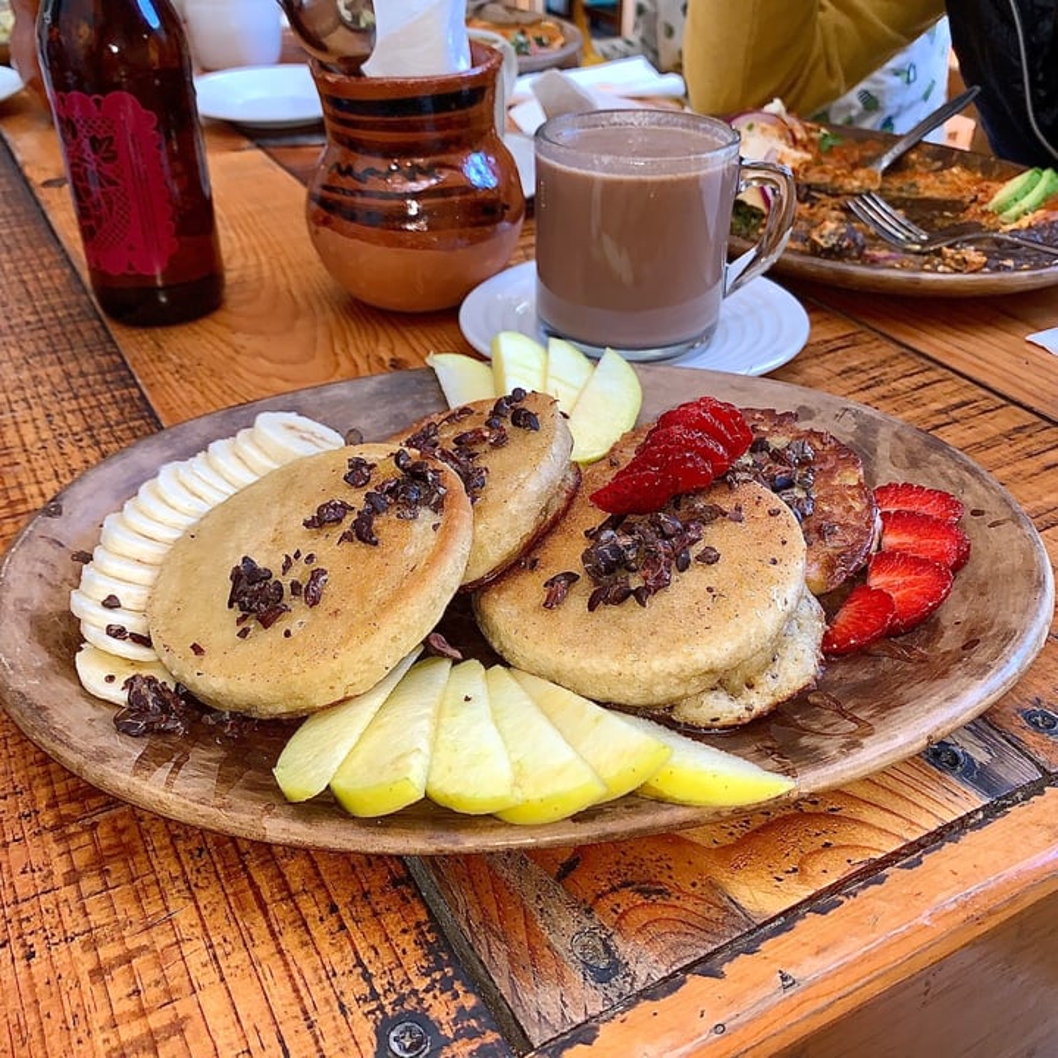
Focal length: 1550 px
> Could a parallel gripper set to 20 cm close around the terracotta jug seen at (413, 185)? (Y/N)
Y
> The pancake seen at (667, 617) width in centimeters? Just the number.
10.1
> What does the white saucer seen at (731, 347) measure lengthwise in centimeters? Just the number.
15.5
